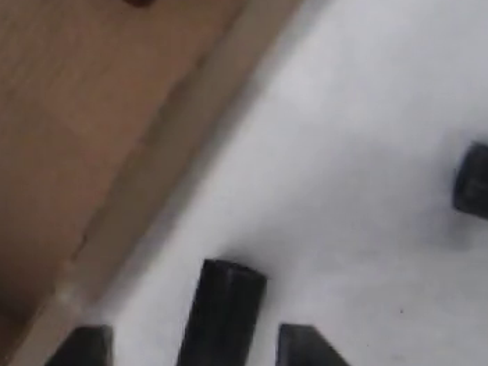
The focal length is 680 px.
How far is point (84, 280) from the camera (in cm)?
16.3
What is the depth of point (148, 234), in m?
0.190
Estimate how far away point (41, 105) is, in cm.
19.5
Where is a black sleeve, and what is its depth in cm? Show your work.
Location: (220, 330)
Edge pixels: (186, 322), (252, 340)
Apparent size = sqrt((252 - 186)^2 + (340 - 322)^2) = 68 px
Physical size: about 1.7 cm
Depth = focal length * physical size / apparent size = 680 * 1.7 / 68 = 17.0 cm
